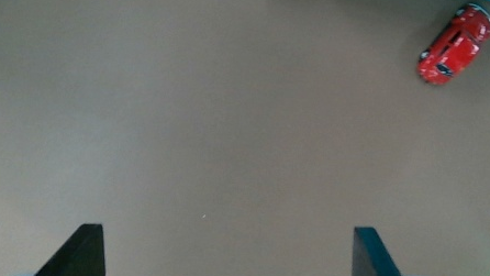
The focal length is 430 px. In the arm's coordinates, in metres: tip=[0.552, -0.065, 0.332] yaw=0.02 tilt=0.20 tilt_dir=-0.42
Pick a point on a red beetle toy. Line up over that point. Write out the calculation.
Red beetle toy: pixel (454, 47)
Spot straight below the gripper: (196, 80)
Offset right in the picture ≈ 0.271 m
Offset up in the picture ≈ 0.035 m
Picture right, in the arm's axes = (cos(yaw), sin(yaw)) = (cos(0.02), sin(0.02)) = (1.000, 0.020)
Picture up, in the arm's axes = (-sin(yaw), cos(yaw)) = (-0.020, 1.000)
Move = offset right × picture right + offset up × picture up = 0.271 × (1.000, 0.020) + 0.035 × (-0.020, 1.000) = (0.270, 0.040) m
Target = tip + move = (0.552, -0.065) + (0.270, 0.040) = (0.822, -0.025) m
Length of the move = √(0.270² + 0.040²) = 0.273 m
Lined up already (within 0.02 m)? 0.273 ≥ 0.02, so no
